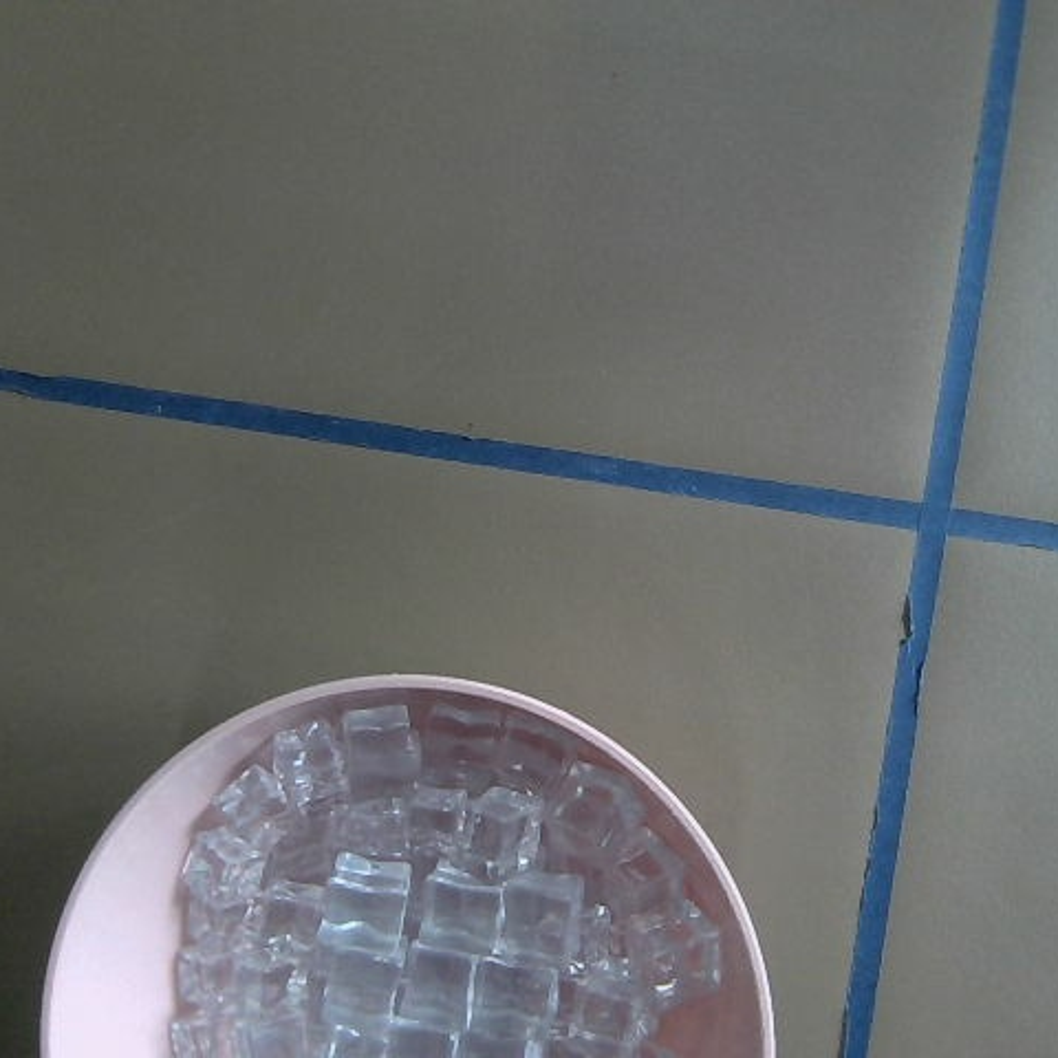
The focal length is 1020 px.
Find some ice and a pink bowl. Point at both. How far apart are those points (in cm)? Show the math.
Ice: pixel (541, 902), depth ≈ 31.7 cm
Pink bowl: pixel (109, 992), depth ≈ 30.6 cm
Gap in the image plane ≈ 13.2 cm
Depth gap = 31.7 − 30.6 = 1.1 cm
Total distance = √(gap in the image plane² + depth gap²) = √(13.2² + 1.1²) = 13.2 cm
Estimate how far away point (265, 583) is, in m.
0.380
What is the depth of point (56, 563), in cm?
38.3
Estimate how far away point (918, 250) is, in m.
0.373
